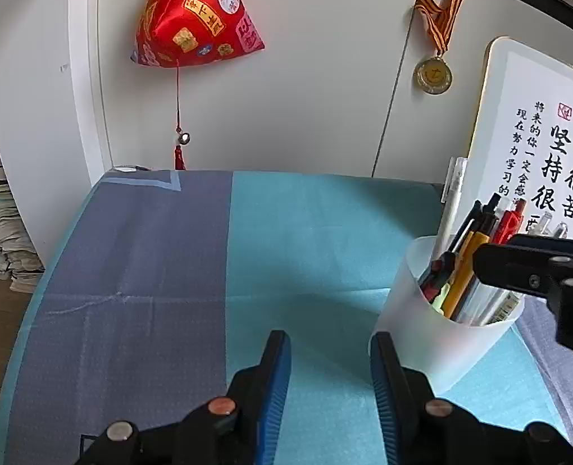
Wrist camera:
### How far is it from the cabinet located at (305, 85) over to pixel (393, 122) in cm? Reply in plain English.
About 17.0 centimetres apart.

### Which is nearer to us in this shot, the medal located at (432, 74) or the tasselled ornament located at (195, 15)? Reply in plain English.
Pretty sure it's the tasselled ornament.

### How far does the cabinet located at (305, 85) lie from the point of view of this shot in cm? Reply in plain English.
I'd say 52.8 centimetres.

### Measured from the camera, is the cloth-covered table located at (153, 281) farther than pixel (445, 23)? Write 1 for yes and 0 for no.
0

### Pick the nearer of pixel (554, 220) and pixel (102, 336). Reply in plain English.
That's pixel (102, 336).

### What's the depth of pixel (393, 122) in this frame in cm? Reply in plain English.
Around 57.1 centimetres.

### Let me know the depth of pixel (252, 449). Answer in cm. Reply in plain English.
6.6 centimetres, roughly.

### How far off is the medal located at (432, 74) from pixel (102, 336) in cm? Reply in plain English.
Approximately 58.2 centimetres.

